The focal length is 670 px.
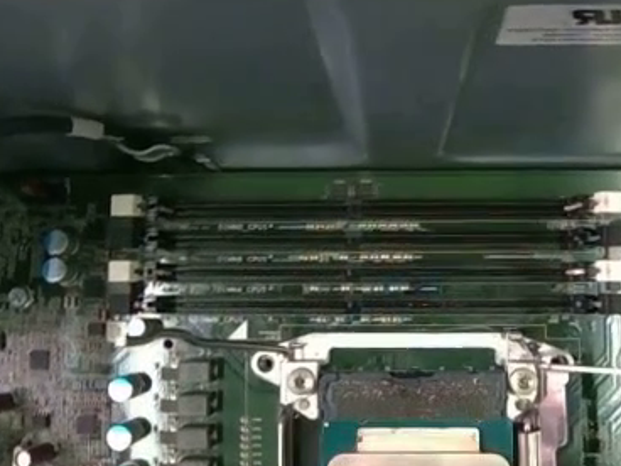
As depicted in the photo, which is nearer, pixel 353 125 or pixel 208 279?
pixel 353 125

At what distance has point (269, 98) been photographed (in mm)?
157

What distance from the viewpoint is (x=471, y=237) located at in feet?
0.695

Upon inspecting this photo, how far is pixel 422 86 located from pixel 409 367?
0.334 feet

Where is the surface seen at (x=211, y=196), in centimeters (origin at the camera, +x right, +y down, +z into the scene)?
(-3.2, -1.2, 22.5)

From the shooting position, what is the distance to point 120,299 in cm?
20.8

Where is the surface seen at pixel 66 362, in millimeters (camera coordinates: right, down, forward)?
(-79, 42, 226)

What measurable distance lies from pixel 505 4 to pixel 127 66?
77 mm

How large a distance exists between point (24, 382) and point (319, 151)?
0.123 meters

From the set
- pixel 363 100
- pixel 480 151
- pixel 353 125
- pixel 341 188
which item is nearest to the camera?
pixel 363 100

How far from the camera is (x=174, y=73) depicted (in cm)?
14.2

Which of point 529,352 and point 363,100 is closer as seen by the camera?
point 363,100

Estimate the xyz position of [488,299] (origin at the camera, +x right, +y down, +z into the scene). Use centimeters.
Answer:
(5.7, 2.1, 20.9)

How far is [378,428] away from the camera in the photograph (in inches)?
6.12

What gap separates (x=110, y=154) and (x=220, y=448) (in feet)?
0.323

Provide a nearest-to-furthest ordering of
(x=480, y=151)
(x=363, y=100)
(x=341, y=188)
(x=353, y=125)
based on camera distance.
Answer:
(x=363, y=100)
(x=353, y=125)
(x=480, y=151)
(x=341, y=188)

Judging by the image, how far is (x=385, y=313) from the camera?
214 millimetres

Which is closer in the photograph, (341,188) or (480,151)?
(480,151)

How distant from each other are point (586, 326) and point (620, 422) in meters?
0.032

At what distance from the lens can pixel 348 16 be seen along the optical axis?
0.354 feet

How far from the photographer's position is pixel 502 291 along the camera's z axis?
0.686ft

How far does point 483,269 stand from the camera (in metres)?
0.210

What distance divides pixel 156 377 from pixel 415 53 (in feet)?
0.477
